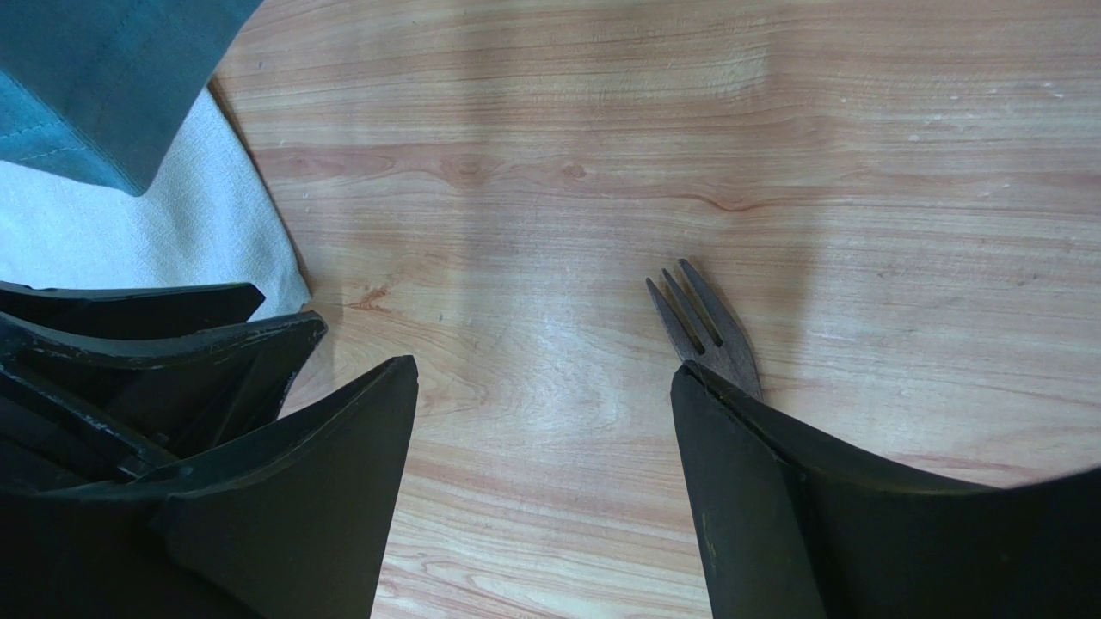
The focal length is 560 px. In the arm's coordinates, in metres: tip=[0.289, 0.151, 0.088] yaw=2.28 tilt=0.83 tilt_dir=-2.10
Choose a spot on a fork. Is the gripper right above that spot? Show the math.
Fork: at (716, 346)
Spot straight below the gripper: (609, 331)
Error right in the image ≈ 0.041 m
Error up in the image ≈ -0.003 m
Image right, in the arm's axes = (cos(yaw), sin(yaw)) = (cos(2.28), sin(2.28)) = (-0.651, 0.759)
Image up, in the arm's axes = (-sin(yaw), cos(yaw)) = (-0.759, -0.651)
Move = error right · image right + error up · image up = 0.041 · (-0.651, 0.759) + (-0.003) · (-0.759, -0.651) = (-0.024, 0.033) m
New position = tip + move = (0.289, 0.151) + (-0.024, 0.033) = (0.265, 0.184) m
Length of the move = √((-0.024)² + 0.033²) = 0.041 m
Lined up (within 0.02 m)? 0.041 ≥ 0.02, so no
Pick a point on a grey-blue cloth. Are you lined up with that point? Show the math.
Grey-blue cloth: at (108, 61)
Spot straight below the gripper: (609, 331)
Error right in the image ≈ -0.091 m
Error up in the image ≈ 0.078 m
Image right, in the arm's axes = (cos(yaw), sin(yaw)) = (cos(2.28), sin(2.28)) = (-0.651, 0.759)
Image up, in the arm's axes = (-sin(yaw), cos(yaw)) = (-0.759, -0.651)
Move = error right · image right + error up · image up = -0.091 · (-0.651, 0.759) + 0.078 · (-0.759, -0.651) = (0.000, -0.120) m
New position = tip + move = (0.289, 0.151) + (0.000, -0.120) = (0.289, 0.031) m
Length of the move = √(0.000² + (-0.120)²) = 0.120 m
Lined up (within 0.02 m)? 0.120 ≥ 0.02, so no
